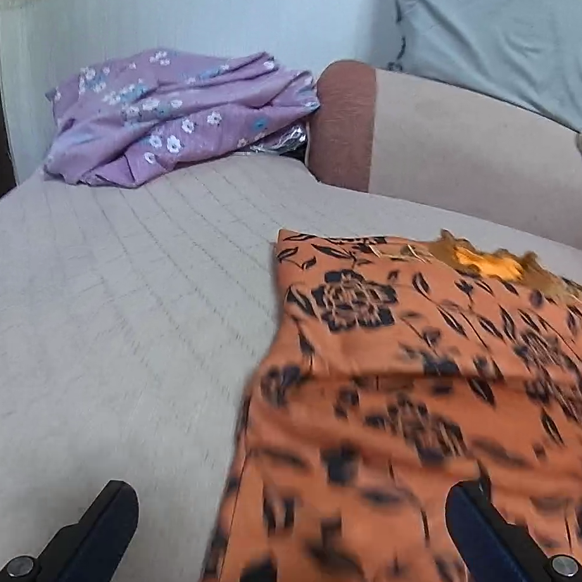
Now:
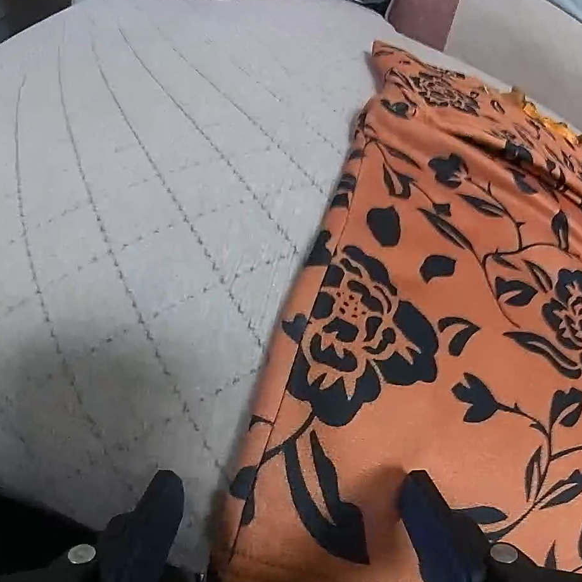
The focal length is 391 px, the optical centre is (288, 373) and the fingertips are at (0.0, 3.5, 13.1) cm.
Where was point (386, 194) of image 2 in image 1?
[264, 538]
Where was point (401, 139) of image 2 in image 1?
[288, 435]
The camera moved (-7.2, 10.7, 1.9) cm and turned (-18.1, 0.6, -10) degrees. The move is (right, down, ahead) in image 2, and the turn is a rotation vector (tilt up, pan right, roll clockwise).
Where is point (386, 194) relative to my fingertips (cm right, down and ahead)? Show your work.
Same point in image 1: (264, 538)
Lens distortion: too large to triangulate
Estimated depth ~ 17.6 cm
Right of the camera ~ 4.9 cm
Down from the camera ~ -8.9 cm
Offset = (right, down, depth) - fingertips = (4.9, -8.9, 17.6) - (0.0, 3.5, 13.1) = (4.9, -12.4, 4.5) cm
Between the fingers? no
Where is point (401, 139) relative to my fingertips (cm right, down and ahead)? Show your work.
Same point in image 1: (288, 435)
Lens distortion: too large to triangulate
Estimated depth ~ 19.9 cm
Right of the camera ~ 6.9 cm
Down from the camera ~ -14.2 cm
Offset = (right, down, depth) - fingertips = (6.9, -14.2, 19.9) - (0.0, 3.5, 13.1) = (6.9, -17.7, 6.8) cm
Between the fingers? no
